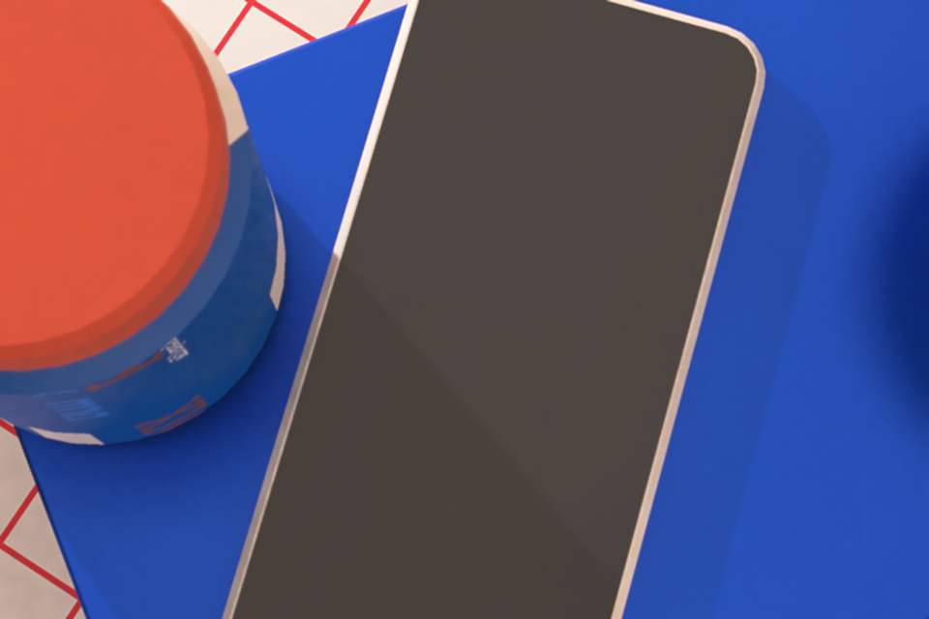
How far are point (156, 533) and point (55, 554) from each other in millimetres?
87

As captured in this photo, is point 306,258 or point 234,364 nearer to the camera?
point 234,364

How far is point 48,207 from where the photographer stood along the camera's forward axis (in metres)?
0.314

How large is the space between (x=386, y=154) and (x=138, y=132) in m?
0.100

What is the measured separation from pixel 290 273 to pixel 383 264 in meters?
0.021

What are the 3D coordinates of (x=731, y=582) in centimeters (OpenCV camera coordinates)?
(5.3, 5.4, 40.3)

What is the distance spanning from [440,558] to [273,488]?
0.035 metres

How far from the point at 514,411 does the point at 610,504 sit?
2.6 cm

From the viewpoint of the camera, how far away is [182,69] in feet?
1.043

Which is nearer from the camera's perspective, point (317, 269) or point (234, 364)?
point (234, 364)

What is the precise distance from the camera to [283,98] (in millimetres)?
420

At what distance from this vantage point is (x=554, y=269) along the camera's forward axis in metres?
0.406

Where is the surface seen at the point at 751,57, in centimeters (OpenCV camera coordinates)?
(5.8, -5.1, 41.4)

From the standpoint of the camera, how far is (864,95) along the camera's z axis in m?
0.421

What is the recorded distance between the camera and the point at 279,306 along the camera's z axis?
41.2 cm

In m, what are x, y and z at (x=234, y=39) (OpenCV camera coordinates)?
(-0.057, -0.067, 0.505)

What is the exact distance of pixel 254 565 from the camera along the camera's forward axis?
0.395m

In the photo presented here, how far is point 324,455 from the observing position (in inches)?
15.69

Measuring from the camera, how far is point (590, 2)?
0.415 meters

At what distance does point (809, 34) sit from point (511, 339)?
0.091 m
